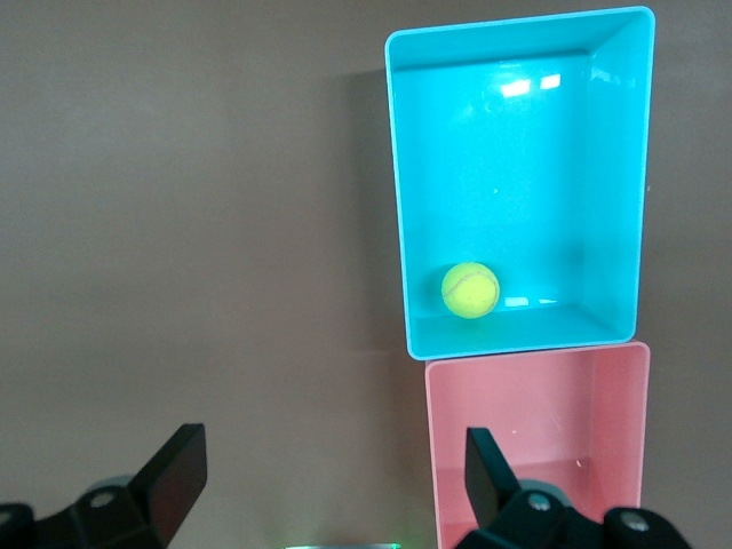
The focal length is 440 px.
Is the tennis ball too wide for a 28 mm grip? Format: JSON
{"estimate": true}
Compared to the tennis ball, which way vertically is the pink bin at pixel 539,412 in the image, down or up? Format: JSON
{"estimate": "down"}
Assuming the camera doesn't move, which way should the pink bin at pixel 539,412 be pushed sideways so it sits in the horizontal centre of the image? Format: JSON
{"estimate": "left"}
